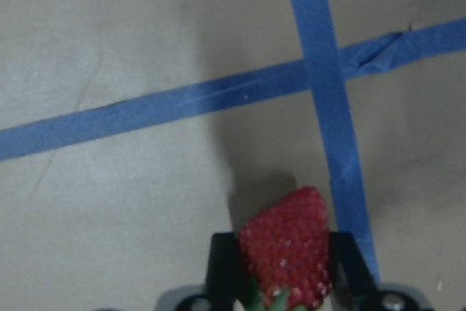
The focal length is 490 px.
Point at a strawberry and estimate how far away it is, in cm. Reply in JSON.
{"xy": [283, 243], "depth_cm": 14.0}
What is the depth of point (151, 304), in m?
0.17
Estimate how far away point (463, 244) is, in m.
0.16
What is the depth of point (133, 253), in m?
0.17
